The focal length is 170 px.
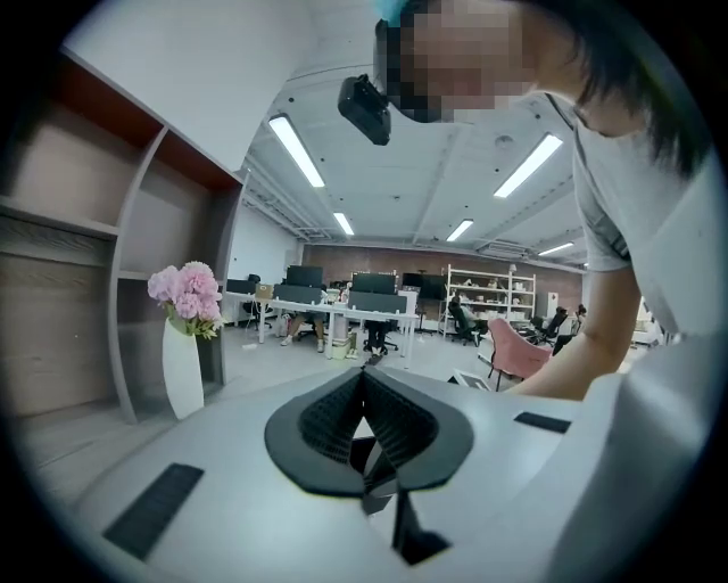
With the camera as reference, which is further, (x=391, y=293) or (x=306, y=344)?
(x=306, y=344)

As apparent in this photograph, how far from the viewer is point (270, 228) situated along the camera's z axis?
13.853ft

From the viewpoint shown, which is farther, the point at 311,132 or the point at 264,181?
the point at 264,181

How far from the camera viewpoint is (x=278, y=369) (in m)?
1.901

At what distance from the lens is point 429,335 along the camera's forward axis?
4369 millimetres

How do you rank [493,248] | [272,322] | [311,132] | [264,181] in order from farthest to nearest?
[493,248]
[272,322]
[264,181]
[311,132]

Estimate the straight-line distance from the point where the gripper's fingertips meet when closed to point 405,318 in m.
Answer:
2.215

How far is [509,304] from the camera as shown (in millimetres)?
4112

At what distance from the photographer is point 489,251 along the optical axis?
449.4 cm

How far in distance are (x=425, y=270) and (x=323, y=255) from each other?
3.107 meters

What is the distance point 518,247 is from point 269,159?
6519 millimetres

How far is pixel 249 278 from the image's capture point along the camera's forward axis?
3726 mm

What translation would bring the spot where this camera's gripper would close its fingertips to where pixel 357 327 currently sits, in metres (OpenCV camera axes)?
(-0.056, 0.787, 3.636)

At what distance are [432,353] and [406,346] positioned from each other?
54.6 centimetres

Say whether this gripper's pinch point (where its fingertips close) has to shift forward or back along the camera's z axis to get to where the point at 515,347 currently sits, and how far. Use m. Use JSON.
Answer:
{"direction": "forward", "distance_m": 1.249}

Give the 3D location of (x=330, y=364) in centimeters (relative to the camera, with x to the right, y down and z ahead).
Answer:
(-40.5, 104.0, 223.8)

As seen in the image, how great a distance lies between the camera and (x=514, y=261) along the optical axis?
4426mm

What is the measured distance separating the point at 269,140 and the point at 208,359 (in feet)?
9.228

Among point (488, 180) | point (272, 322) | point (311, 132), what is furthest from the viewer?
point (272, 322)

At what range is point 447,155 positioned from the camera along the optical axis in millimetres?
1763

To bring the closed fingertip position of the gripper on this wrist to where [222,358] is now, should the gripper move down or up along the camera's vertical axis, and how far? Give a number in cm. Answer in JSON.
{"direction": "down", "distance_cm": 12.6}

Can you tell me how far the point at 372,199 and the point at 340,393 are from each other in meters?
3.742

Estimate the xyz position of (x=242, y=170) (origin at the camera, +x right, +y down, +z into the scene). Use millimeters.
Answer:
(-334, -341, 376)

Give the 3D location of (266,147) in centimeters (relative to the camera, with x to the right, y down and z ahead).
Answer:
(-135.9, -207.7, 190.4)

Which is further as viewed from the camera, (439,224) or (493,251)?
(493,251)

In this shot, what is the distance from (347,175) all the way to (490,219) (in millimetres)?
3246

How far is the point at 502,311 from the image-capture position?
13.832ft
